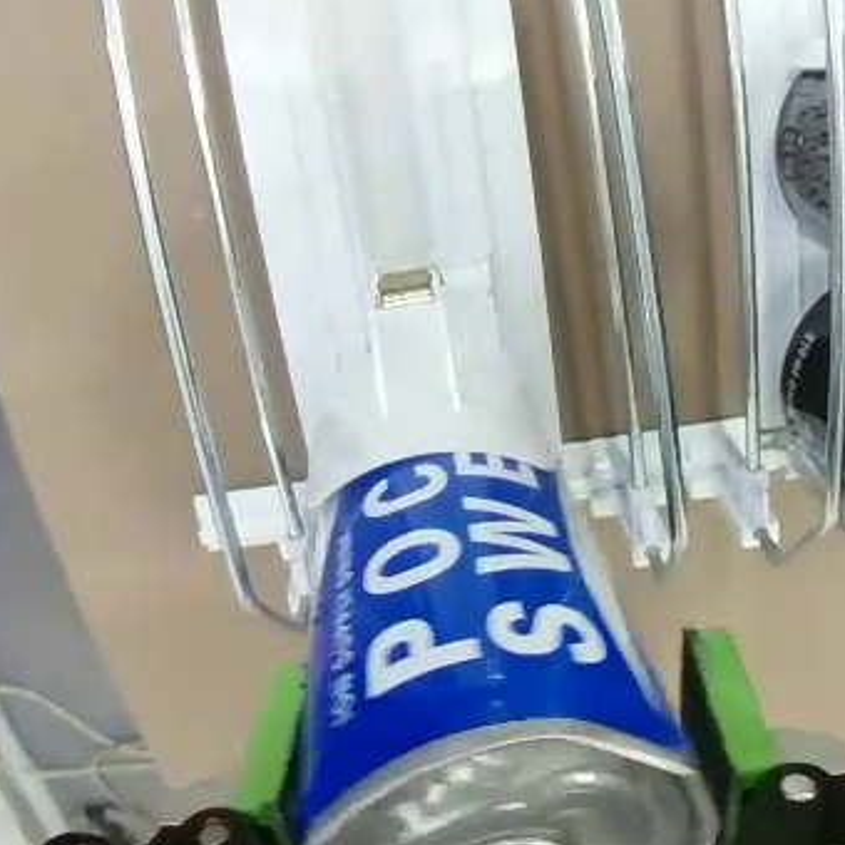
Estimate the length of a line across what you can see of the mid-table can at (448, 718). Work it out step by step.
Real span ≈ 4.8 cm
Endpoints: (306, 718), (674, 718)
Span in pixels = 674 - 306 = 368 px
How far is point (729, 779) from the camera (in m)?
0.106
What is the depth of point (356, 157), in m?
0.198
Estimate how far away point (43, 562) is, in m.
1.274
